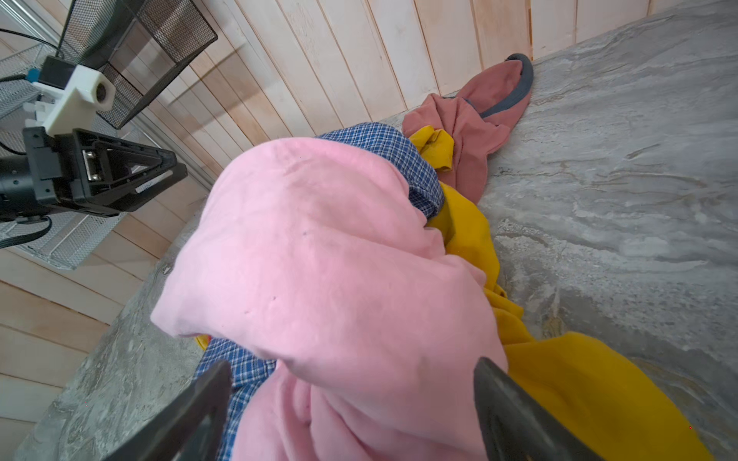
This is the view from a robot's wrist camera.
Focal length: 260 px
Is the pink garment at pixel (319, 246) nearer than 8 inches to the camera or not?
yes
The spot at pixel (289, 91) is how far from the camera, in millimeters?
555 millimeters
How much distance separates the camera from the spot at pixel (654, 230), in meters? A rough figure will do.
0.18 meters
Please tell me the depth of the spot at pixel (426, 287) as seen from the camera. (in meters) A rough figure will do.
0.12 meters
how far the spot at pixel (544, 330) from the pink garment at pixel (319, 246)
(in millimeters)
177 millimeters
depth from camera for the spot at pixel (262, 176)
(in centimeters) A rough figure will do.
14 centimeters
